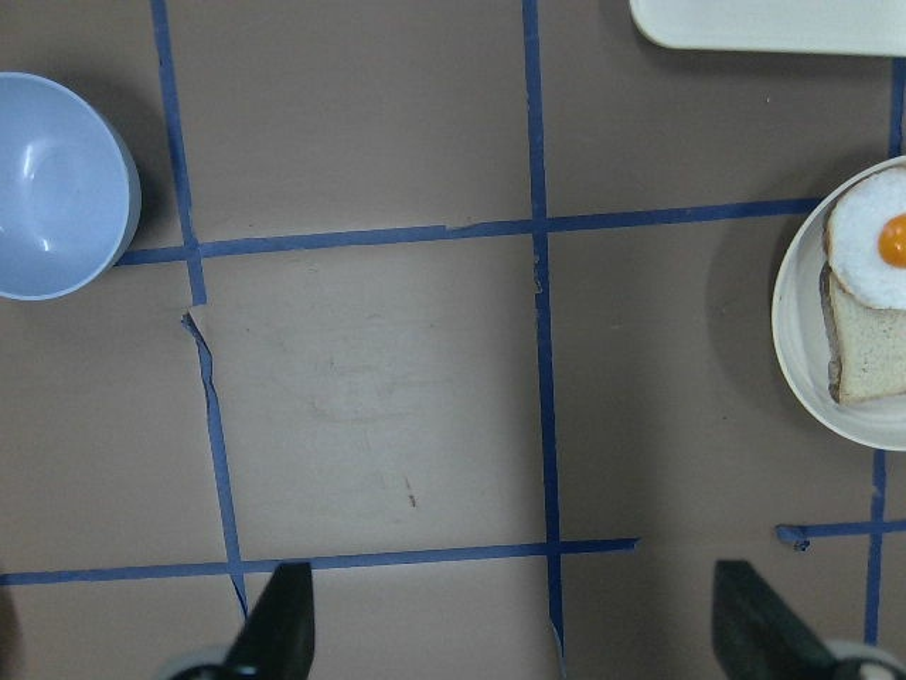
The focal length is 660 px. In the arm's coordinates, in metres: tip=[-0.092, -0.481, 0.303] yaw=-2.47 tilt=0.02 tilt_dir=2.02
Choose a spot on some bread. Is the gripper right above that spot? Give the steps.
Bread: pixel (867, 369)
Where the gripper would land: (479, 364)
Error right in the image ≈ 0.263 m
Error up in the image ≈ -0.005 m
Image right, in the arm's axes = (cos(yaw), sin(yaw)) = (cos(-2.47), sin(-2.47)) = (-0.783, -0.622)
Image up, in the arm's axes = (-sin(yaw), cos(yaw)) = (0.622, -0.783)
Move = error right · image right + error up · image up = 0.263 · (-0.783, -0.622) + (-0.005) · (0.622, -0.783) = (-0.209, -0.160) m
Goal = tip + move = (-0.092, -0.481) + (-0.209, -0.160) = (-0.301, -0.641) m
Distance to move = √((-0.209)² + (-0.160)²) = 0.263 m
Lined up (within 0.02 m)? 0.263 ≥ 0.02, so no
